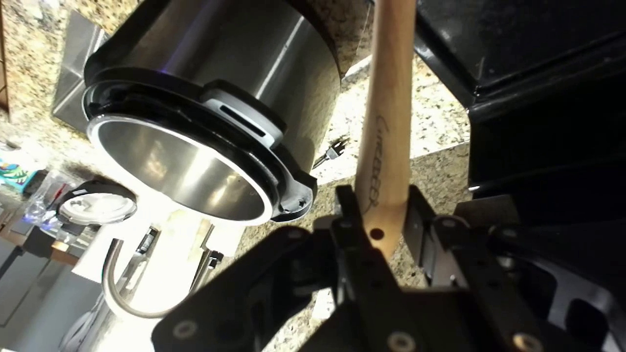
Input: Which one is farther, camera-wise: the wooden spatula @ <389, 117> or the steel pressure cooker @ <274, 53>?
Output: the steel pressure cooker
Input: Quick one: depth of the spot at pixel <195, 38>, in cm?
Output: 31.4 centimeters
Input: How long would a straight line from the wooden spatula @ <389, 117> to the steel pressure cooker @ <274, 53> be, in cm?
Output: 21.1 centimeters
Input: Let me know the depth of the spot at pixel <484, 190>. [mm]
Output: 326 millimeters
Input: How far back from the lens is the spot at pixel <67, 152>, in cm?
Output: 109.8 centimeters
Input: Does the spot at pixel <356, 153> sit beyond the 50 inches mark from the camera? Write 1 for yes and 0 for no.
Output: 0
